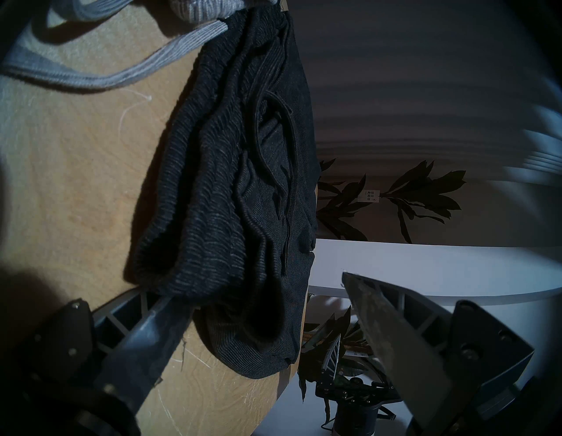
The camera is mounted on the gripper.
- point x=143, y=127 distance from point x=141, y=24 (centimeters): 4.7
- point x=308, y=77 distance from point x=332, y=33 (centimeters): 21.2
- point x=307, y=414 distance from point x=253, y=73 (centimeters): 166.1
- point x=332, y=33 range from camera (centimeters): 70.8
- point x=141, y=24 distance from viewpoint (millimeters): 71
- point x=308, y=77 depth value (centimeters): 89.6
